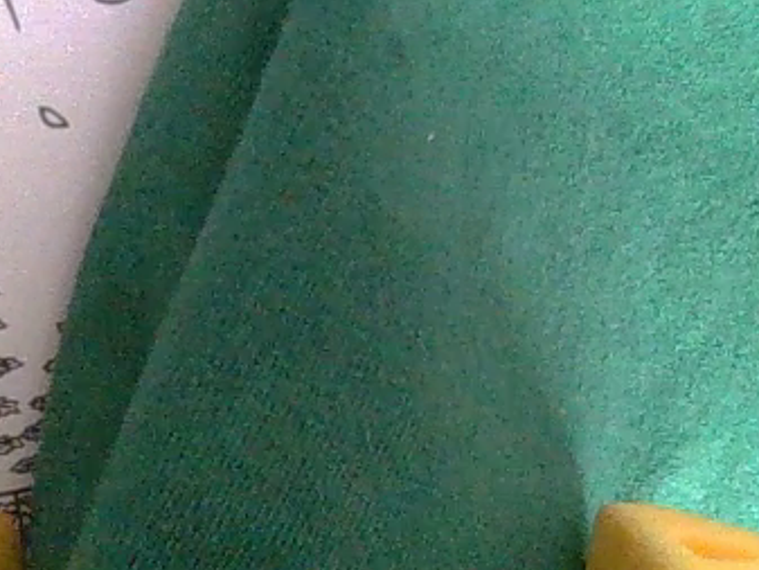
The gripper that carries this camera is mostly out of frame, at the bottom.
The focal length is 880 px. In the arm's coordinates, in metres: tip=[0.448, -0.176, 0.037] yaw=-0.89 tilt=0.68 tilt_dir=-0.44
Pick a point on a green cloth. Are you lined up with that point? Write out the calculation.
Green cloth: pixel (557, 185)
Spot straight below the gripper: (303, 547)
Gap right in the image ≈ 0.045 m
Gap up in the image ≈ 0.035 m
Image right, in the arm's axes = (cos(yaw), sin(yaw)) = (cos(-0.89), sin(-0.89)) = (0.629, -0.777)
Image up, in the arm's axes = (-sin(yaw), cos(yaw)) = (0.777, 0.629)
Move = gap right × image right + gap up × image up = 0.045 × (0.629, -0.777) + 0.035 × (0.777, 0.629) = (0.056, -0.013) m
New position = tip + move = (0.448, -0.176) + (0.056, -0.013) = (0.504, -0.189) m
Length of the move = √(0.056² + (-0.013)²) = 0.057 m
Lined up (within 0.02 m)? 0.057 ≥ 0.02, so no
